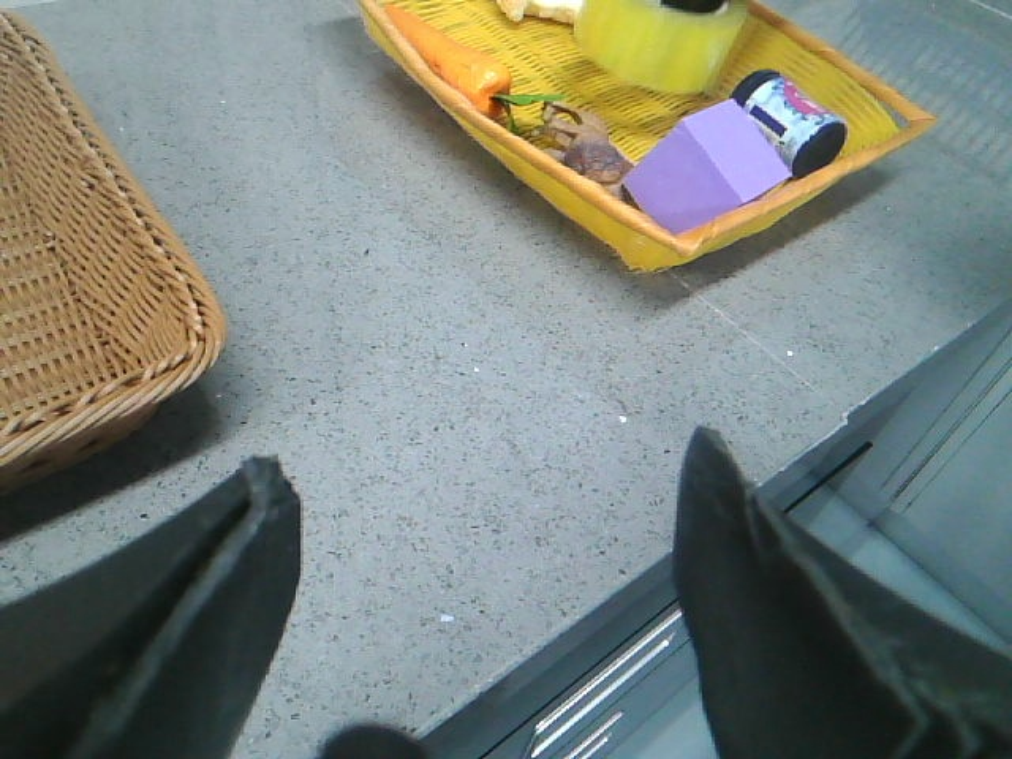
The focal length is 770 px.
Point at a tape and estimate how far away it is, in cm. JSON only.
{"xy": [663, 35], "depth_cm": 51.9}
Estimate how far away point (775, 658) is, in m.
0.086
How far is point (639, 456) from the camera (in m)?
0.380
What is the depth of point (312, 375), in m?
0.390
